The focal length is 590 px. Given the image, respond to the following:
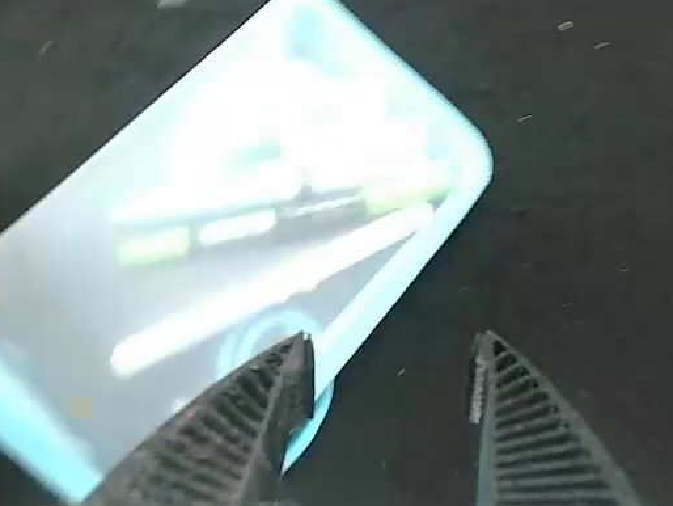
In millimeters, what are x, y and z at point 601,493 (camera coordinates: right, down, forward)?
(39, 35, 85)

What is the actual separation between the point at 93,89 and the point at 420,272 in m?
0.162

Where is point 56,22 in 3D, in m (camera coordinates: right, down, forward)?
(-0.122, -0.100, 0.267)

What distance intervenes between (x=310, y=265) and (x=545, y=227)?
109 millimetres

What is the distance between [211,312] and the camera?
0.809ft

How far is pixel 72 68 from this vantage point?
263 millimetres

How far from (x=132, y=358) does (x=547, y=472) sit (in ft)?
0.609

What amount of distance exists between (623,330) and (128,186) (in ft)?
0.738

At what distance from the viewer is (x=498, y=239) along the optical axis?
26.6 cm

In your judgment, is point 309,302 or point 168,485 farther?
point 309,302

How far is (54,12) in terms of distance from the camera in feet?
0.878

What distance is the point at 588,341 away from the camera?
260 millimetres

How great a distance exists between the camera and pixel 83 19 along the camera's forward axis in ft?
0.881

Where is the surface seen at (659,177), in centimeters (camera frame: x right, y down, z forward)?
(15.4, -3.6, 28.0)

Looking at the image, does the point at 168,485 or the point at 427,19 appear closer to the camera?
the point at 168,485

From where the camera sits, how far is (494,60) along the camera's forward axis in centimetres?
28.5

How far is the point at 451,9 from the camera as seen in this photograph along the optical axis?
0.289 metres

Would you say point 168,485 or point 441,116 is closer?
point 168,485

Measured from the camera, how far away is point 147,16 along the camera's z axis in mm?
272

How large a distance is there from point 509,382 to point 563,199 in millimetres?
181

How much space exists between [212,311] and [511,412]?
165 millimetres
